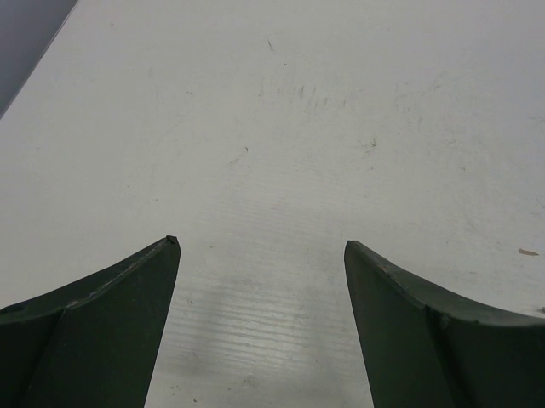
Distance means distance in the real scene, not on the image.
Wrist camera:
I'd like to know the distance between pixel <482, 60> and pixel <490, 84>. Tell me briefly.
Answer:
Around 3.0 cm.
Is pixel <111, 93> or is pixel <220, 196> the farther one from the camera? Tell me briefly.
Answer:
Farther: pixel <111, 93>
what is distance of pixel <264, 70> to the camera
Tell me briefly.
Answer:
About 29.3 cm from the camera.
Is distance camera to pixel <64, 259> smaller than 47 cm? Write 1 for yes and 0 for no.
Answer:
1
